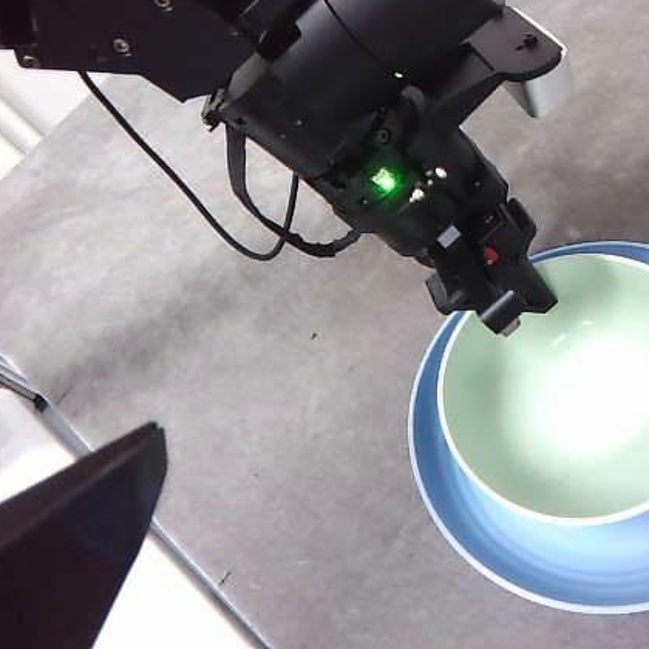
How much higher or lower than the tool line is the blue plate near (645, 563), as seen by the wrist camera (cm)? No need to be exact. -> down: 17 cm
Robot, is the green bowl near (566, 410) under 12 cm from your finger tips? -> no
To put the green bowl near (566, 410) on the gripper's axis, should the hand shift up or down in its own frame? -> down
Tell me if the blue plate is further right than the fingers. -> yes
